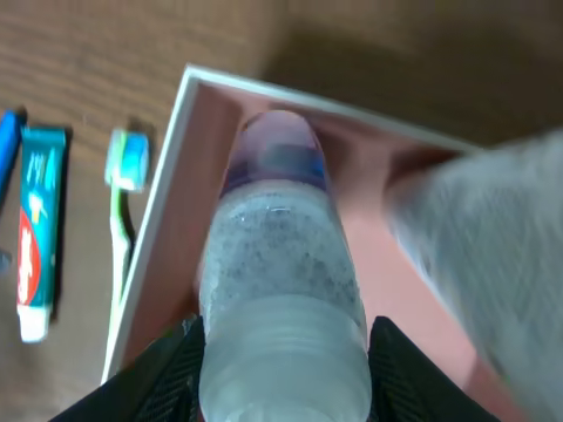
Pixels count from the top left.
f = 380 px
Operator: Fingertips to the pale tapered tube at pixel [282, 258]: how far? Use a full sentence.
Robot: The distance separating the pale tapered tube at pixel [282, 258] from the fingertips is 27 mm.
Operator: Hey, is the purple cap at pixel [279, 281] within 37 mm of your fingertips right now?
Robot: yes
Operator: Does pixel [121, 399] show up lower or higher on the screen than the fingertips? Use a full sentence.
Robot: In the frame, pixel [121, 399] appears lower than the fingertips.
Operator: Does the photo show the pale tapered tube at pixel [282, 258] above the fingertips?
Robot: Yes.
